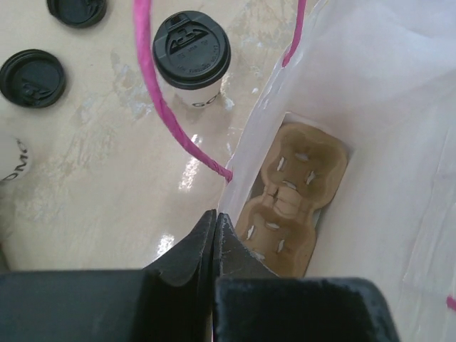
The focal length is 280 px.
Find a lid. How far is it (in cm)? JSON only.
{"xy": [32, 75], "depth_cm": 41.3}
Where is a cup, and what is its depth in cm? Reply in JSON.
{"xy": [15, 153], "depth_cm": 36.1}
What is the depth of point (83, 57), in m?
0.42
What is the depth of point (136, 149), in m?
0.41
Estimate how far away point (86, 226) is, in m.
0.39
